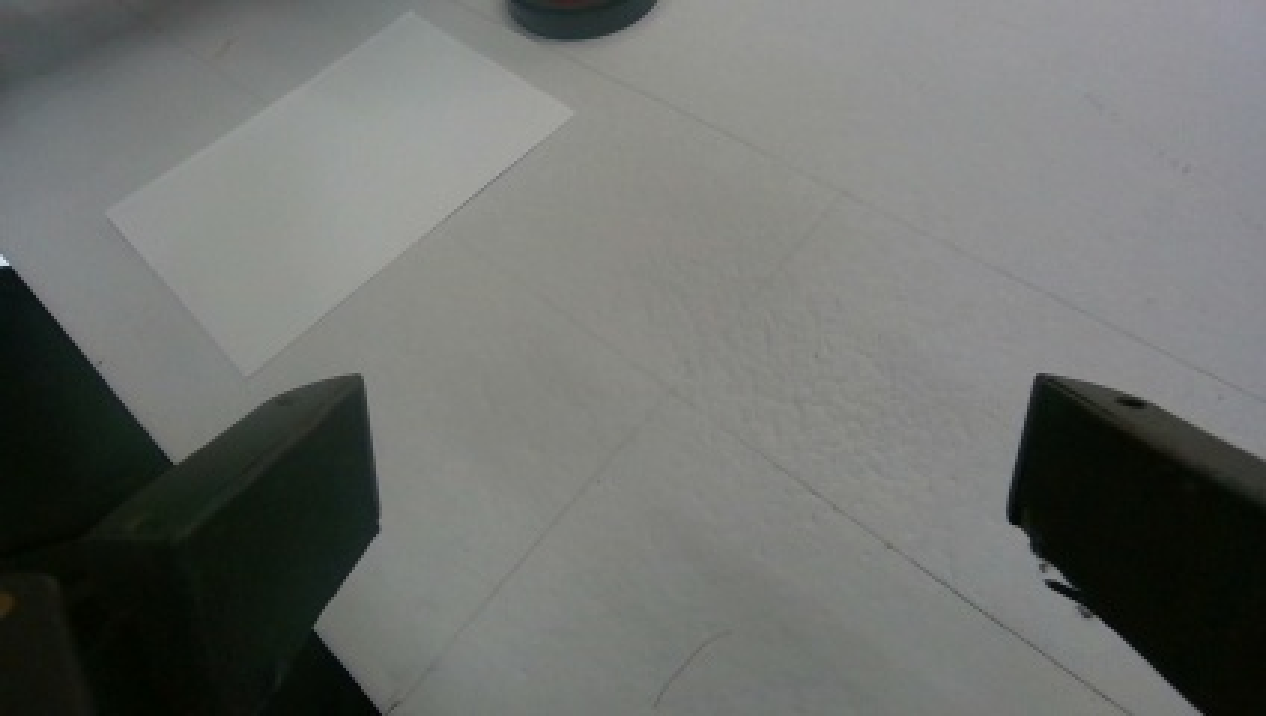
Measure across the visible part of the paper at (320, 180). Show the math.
True span ≈ 14.4 cm
Opposite edges: (178, 294), (477, 55)
Span in pixels = √((477 - 178)² + (294 - 55)²) = 383 px
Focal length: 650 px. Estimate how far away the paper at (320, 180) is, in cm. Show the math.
Distance from the camera = focal length · true span / span in pixels = 650 · 14.4 / 383 = 24.4 cm
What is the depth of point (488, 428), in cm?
18.6
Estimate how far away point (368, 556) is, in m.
0.171
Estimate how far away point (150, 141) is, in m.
0.259
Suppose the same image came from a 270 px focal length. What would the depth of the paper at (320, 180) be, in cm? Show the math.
Distance from the camera = focal length · true span / span in pixels = 270 · 14.4 / 383 = 10.2 cm
